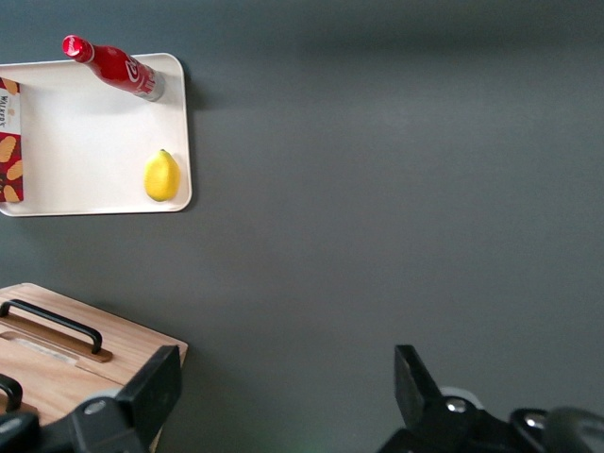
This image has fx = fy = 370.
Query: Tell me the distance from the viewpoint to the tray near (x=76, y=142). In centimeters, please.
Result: Around 64.8 centimeters.
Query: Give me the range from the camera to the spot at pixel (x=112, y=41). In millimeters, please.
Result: Around 622 millimeters.
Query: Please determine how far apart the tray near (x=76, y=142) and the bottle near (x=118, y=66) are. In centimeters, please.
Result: Around 22.3 centimeters.
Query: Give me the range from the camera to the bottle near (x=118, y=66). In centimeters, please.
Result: Around 50.1 centimeters.
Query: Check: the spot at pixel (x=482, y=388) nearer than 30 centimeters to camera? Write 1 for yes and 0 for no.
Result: 0
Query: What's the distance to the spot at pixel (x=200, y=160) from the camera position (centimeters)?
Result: Around 63.0 centimeters.
